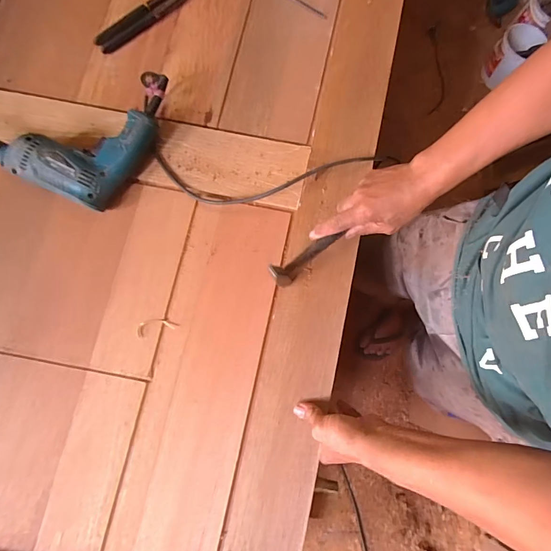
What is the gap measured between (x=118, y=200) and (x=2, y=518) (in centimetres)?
47.0

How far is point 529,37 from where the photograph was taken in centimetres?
131.0

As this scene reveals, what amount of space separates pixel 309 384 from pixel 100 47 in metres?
0.665

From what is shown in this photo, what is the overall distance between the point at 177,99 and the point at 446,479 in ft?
2.216

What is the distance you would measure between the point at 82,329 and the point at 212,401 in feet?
0.741

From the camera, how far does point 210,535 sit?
57.3 cm

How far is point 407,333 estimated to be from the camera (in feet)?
4.253

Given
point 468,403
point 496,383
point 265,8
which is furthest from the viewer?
point 265,8

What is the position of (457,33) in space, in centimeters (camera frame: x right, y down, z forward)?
(78.6, -104.4, 146.0)

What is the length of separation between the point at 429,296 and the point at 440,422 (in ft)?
2.688

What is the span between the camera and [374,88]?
61.7 centimetres

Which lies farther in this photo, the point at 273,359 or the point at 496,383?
the point at 273,359

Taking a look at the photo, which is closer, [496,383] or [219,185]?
[496,383]

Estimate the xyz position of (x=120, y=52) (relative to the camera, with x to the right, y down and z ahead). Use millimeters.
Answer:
(-260, -388, 677)

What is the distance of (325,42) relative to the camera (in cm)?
63.5

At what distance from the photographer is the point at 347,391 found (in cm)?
130.9

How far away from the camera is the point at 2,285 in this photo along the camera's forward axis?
0.660 meters

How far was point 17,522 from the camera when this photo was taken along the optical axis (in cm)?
61.1

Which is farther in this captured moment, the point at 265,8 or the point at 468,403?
the point at 265,8

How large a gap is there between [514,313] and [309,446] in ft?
1.158

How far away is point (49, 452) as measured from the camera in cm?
61.8

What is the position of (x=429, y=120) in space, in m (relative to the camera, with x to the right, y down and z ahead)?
(0.673, -0.676, 1.523)

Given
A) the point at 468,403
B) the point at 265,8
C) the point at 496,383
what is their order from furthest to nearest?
the point at 265,8
the point at 468,403
the point at 496,383
